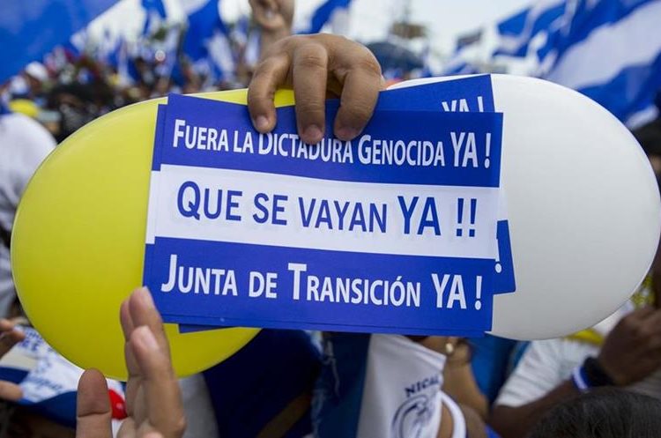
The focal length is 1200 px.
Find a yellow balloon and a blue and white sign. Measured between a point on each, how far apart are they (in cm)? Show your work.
Yellow balloon: pixel (101, 243), depth ≈ 75.7 cm
Blue and white sign: pixel (324, 222), depth ≈ 77.7 cm
Gap in the image plane ≈ 14.1 cm
Depth gap = 77.7 - 75.7 = 2.0 cm
Distance = sqrt(gap in the image plane^2 + depth gap^2) = sqrt(14.1^2 + 2.0^2) = 14.2 cm
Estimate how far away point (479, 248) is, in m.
0.786
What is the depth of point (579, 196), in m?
0.809
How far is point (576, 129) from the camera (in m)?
0.816
